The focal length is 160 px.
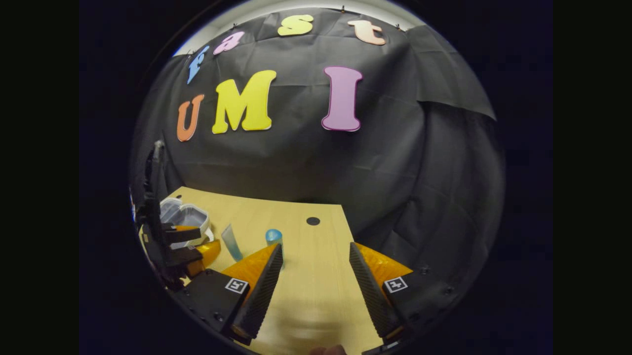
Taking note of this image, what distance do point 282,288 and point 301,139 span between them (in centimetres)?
64.2

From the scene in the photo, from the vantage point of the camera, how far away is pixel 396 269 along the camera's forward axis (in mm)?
93

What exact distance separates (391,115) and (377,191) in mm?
439

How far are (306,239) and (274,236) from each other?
249 mm

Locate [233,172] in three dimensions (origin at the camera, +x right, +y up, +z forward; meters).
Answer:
(-0.406, 0.118, 0.753)

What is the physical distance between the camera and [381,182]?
0.77 meters

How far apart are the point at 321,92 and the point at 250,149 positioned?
1.428 feet

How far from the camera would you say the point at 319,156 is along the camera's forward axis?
2.331ft

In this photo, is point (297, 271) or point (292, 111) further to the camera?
point (292, 111)

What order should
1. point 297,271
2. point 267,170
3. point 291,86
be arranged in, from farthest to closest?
point 267,170 → point 291,86 → point 297,271

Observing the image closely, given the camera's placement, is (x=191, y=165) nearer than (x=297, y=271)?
No

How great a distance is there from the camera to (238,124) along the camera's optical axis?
644mm

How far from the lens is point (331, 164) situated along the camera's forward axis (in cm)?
72.7

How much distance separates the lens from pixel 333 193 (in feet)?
2.61

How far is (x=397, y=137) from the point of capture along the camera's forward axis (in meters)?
0.67

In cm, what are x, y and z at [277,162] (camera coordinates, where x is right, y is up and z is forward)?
(-16.4, 15.6, 72.6)

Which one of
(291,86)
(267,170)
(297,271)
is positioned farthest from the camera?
(267,170)

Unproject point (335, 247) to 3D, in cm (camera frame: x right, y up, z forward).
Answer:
(7.7, -21.8, 53.4)

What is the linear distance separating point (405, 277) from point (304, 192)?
2.402ft

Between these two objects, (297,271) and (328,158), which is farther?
(328,158)

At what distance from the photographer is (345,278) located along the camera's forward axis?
40.6cm

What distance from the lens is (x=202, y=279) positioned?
0.07 metres

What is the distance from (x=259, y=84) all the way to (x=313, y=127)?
360mm
